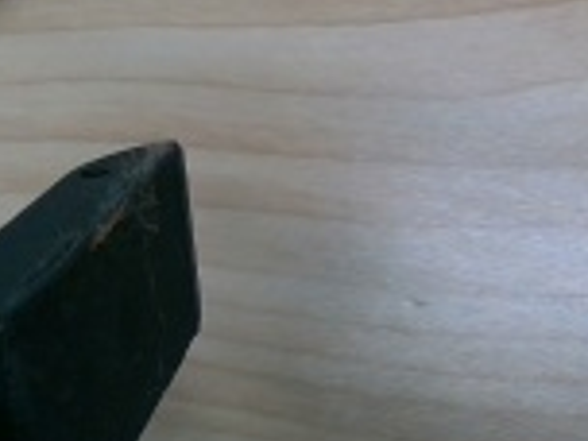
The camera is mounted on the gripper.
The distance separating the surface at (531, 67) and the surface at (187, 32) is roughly 6 cm.
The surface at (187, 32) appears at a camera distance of 15 cm.
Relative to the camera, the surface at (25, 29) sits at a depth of 15 cm.
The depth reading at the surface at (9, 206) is 14 cm.
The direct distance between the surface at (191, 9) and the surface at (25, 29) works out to 3 cm.
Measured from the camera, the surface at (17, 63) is 15 cm away.
